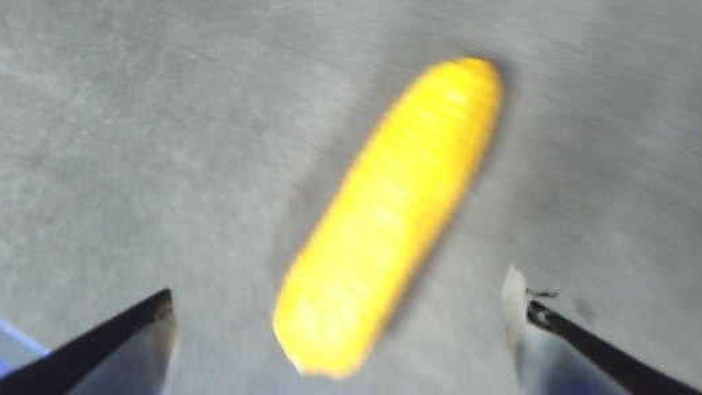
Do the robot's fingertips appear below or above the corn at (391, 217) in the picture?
In the picture, the robot's fingertips are below the corn at (391, 217).
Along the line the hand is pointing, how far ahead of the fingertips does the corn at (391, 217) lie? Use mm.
90 millimetres in the pointing direction.
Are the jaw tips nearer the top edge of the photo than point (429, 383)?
Yes.
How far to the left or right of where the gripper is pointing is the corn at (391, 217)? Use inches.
Maybe 0.7 inches to the right.
